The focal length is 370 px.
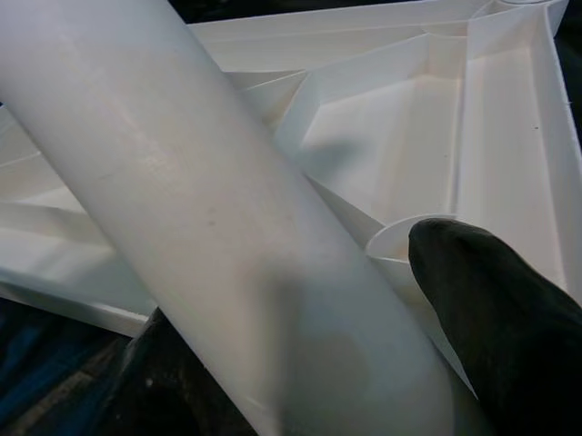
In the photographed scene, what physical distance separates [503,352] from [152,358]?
0.06 meters

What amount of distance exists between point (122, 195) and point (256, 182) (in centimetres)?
2.2

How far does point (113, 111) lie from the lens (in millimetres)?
61

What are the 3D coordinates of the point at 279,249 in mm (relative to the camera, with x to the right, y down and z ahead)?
(-2, 6, 60)

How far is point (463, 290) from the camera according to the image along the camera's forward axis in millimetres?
71

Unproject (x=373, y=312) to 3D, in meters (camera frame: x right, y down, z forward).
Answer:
(0.014, 0.017, 0.065)

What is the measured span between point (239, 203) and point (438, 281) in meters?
0.05

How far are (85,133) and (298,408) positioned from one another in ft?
0.19

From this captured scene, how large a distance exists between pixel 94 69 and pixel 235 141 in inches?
1.03

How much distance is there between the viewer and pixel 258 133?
70 millimetres

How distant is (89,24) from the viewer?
0.06 meters

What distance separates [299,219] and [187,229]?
0.02 meters

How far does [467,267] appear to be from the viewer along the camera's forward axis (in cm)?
7.1

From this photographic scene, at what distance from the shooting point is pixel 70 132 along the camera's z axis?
6.1 centimetres

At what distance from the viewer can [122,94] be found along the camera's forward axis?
0.06 meters

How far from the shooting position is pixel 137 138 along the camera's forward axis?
60 millimetres

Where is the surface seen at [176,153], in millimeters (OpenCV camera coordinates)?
(-19, -10, 60)

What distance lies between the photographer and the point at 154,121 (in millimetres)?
61
